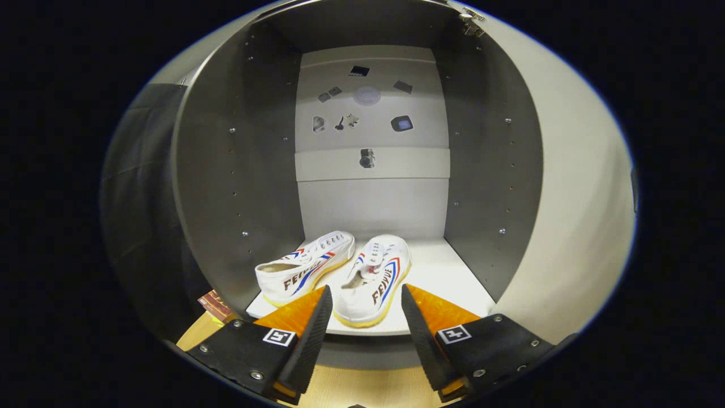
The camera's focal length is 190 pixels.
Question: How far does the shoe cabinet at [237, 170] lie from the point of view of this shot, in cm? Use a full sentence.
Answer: The shoe cabinet at [237, 170] lies at roughly 20.1 centimeters from the camera.

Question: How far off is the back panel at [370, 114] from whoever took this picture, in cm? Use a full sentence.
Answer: The estimated depth of the back panel at [370, 114] from the camera is 35.3 centimeters.

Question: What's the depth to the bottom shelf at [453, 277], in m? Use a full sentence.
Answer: The estimated depth of the bottom shelf at [453, 277] from the camera is 0.260 meters.

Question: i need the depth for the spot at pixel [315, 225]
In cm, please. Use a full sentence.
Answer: In camera coordinates, the spot at pixel [315, 225] has a depth of 42.8 centimeters.

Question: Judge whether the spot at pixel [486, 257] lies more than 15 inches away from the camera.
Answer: no

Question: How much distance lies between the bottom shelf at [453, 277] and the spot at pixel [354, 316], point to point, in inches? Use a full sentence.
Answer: Measured point to point, the bottom shelf at [453, 277] and the spot at pixel [354, 316] are 6.9 inches apart.

